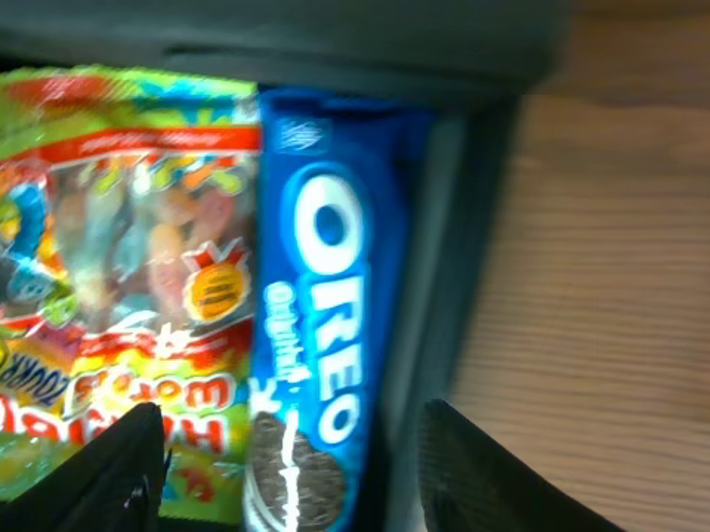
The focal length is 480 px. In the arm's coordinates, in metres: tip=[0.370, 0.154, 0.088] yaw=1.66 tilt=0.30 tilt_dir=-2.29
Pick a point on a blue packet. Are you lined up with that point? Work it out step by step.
Blue packet: pixel (342, 152)
Spot straight below the gripper: (325, 334)
Gap right in the image: about 0.003 m
Gap up in the image: about 0.057 m
Image right, in the arm's axes = (cos(yaw), sin(yaw)) = (cos(1.66), sin(1.66)) = (-0.089, 0.996)
Image up, in the arm's axes = (-sin(yaw), cos(yaw)) = (-0.996, -0.089)
Move = gap right * image right + gap up * image up = 0.003 * (-0.089, 0.996) + 0.057 * (-0.996, -0.089) = (-0.057, -0.002) m
Goal = tip + move = (0.370, 0.154) + (-0.057, -0.002) = (0.313, 0.152) m
Distance to move = sqrt((-0.057)^2 + (-0.002)^2) = 0.057 m
Lined up (within 0.02 m)? 0.057 >= 0.02, so no
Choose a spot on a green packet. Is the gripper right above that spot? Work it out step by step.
Green packet: pixel (73, 172)
Spot straight below the gripper: (325, 334)
Gap right in the image: about -0.092 m
Gap up in the image: about 0.050 m
Image right, in the arm's axes = (cos(yaw), sin(yaw)) = (cos(1.66), sin(1.66)) = (-0.089, 0.996)
Image up, in the arm's axes = (-sin(yaw), cos(yaw)) = (-0.996, -0.089)
Move = gap right * image right + gap up * image up = -0.092 * (-0.089, 0.996) + 0.050 * (-0.996, -0.089) = (-0.042, -0.096) m
Goal = tip + move = (0.370, 0.154) + (-0.042, -0.096) = (0.328, 0.058) m
Distance to move = sqrt((-0.042)^2 + (-0.096)^2) = 0.105 m
Lined up (within 0.02 m)? 0.105 >= 0.02, so no
